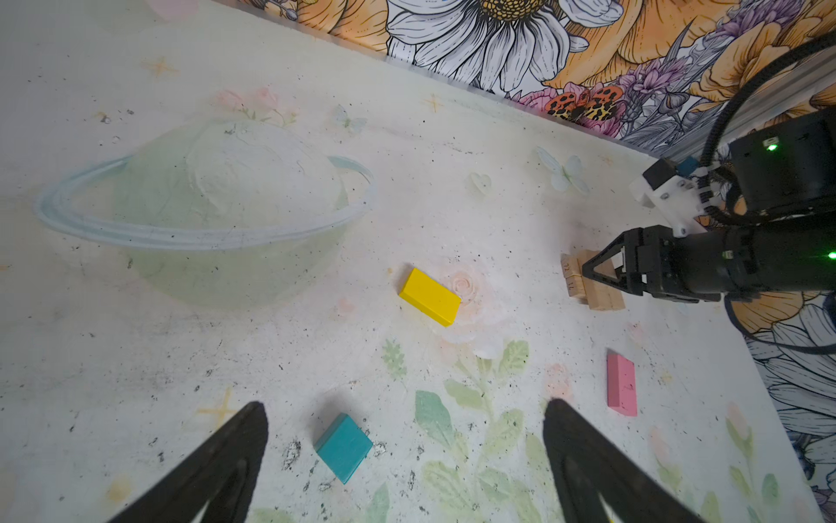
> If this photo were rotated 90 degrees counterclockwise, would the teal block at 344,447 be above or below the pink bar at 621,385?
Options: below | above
below
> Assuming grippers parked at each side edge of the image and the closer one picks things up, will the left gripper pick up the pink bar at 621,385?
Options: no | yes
no
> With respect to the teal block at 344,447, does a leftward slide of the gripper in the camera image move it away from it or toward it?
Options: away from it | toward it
toward it
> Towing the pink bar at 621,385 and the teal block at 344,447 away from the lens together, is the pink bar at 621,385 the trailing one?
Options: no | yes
no
